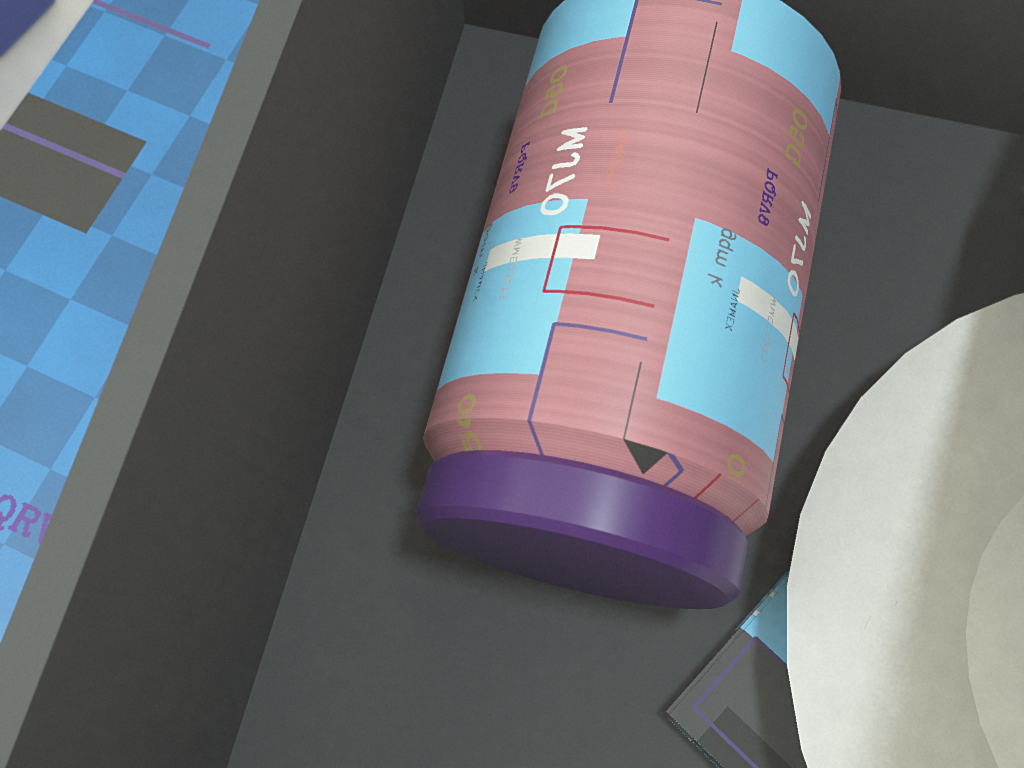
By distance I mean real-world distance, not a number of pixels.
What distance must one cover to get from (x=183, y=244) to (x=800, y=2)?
0.194 metres

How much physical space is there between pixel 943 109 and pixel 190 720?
0.884 ft

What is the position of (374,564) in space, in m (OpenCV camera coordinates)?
(-0.037, 0.048, 0.271)

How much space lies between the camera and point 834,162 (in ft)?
1.013

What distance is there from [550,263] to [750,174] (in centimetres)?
4.9

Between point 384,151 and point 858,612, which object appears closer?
point 858,612

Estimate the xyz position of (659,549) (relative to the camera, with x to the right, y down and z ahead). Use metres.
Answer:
(0.029, 0.032, 0.197)

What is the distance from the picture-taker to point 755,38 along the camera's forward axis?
0.230m

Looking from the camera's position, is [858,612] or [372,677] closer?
[858,612]

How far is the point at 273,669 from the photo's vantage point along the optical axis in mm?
262

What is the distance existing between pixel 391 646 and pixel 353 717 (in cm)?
2.0

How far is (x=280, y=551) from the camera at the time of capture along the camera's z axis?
10.14 inches

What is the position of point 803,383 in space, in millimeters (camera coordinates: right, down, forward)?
(82, 0, 286)

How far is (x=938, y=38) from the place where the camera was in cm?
28.2

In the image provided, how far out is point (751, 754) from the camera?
0.245 metres

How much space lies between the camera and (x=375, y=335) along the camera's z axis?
292mm

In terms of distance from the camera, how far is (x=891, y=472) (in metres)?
0.254

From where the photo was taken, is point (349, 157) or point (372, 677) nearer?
point (349, 157)

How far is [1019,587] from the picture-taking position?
0.249 m

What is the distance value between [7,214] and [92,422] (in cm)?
18.2
